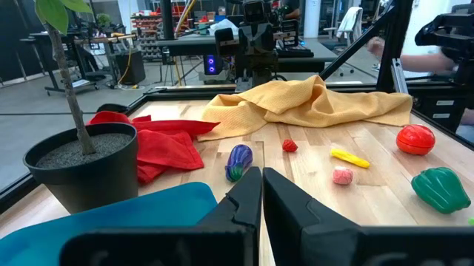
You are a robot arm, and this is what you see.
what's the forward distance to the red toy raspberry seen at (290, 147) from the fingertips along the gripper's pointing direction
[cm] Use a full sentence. The fingertips would draw even with the red toy raspberry seen at (290, 147) after a forward move of 33.2 centimetres.
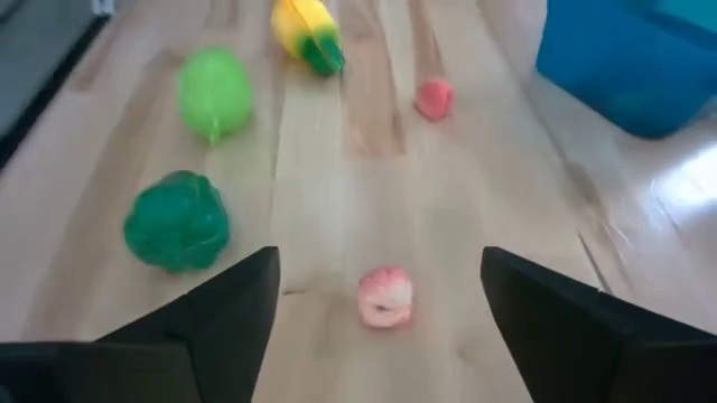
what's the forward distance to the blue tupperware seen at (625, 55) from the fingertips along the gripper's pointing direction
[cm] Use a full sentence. The fingertips would draw even with the blue tupperware seen at (625, 55) after a forward move of 14.4 centimetres.
